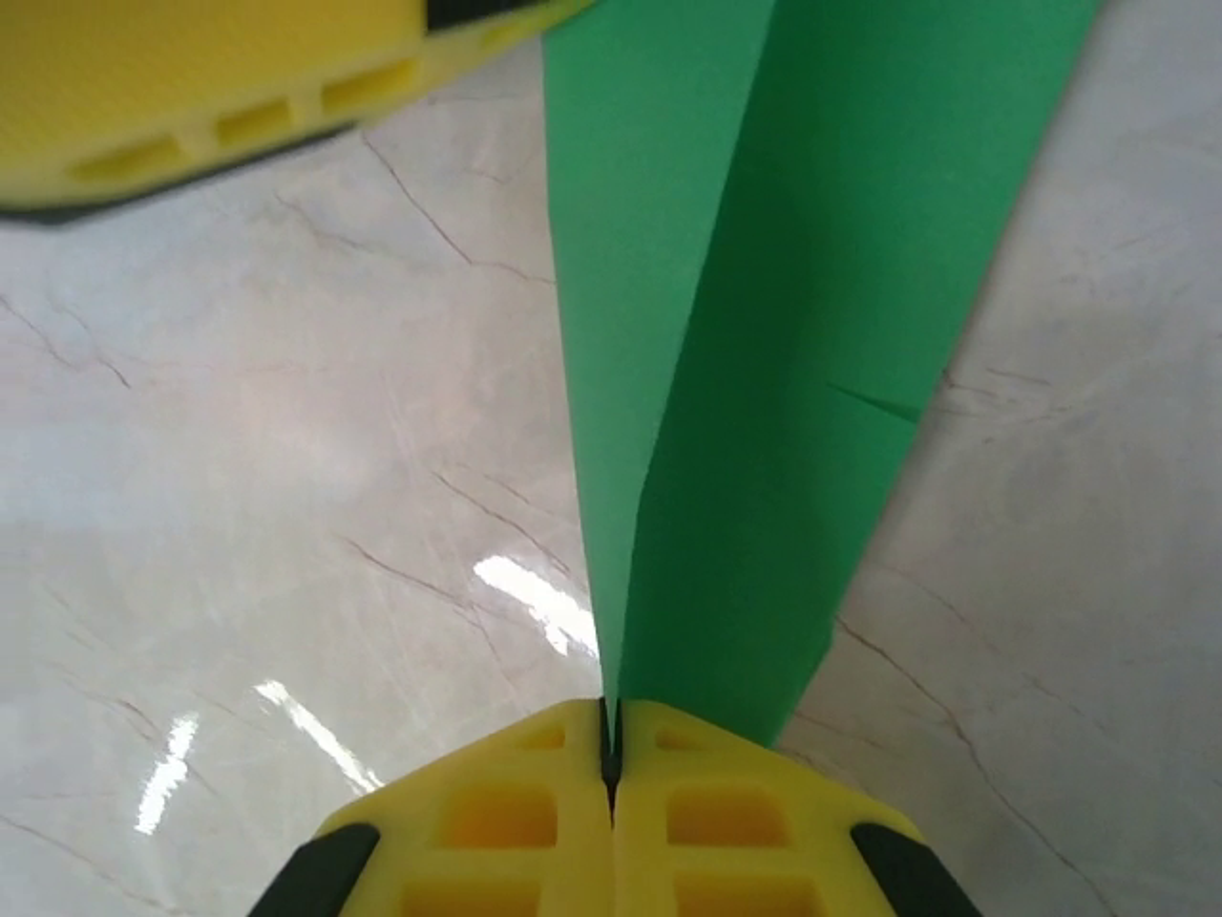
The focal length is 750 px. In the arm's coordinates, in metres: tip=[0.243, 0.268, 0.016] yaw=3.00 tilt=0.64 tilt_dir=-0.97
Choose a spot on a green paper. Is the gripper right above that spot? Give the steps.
Green paper: pixel (787, 176)
Spot straight below the gripper: (637, 726)
Offset right in the image: about 0.022 m
Offset up in the image: about 0.067 m
Image right, in the arm's axes = (cos(yaw), sin(yaw)) = (cos(3.00), sin(3.00)) = (-0.990, 0.141)
Image up, in the arm's axes = (-sin(yaw), cos(yaw)) = (-0.141, -0.990)
Move = offset right * image right + offset up * image up = 0.022 * (-0.990, 0.141) + 0.067 * (-0.141, -0.990) = (-0.031, -0.063) m
Goal = tip + move = (0.243, 0.268) + (-0.031, -0.063) = (0.212, 0.205) m
Length of the move = sqrt((-0.031)^2 + (-0.063)^2) = 0.070 m
Lined up (within 0.02 m)? 0.070 >= 0.02, so no
